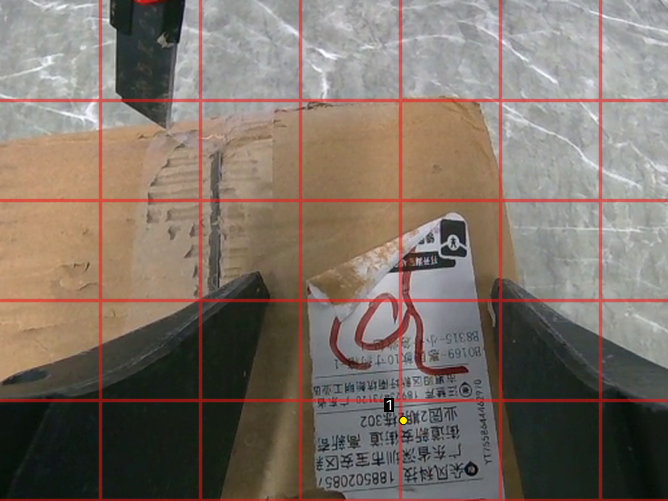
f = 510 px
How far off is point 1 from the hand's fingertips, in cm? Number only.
3.7
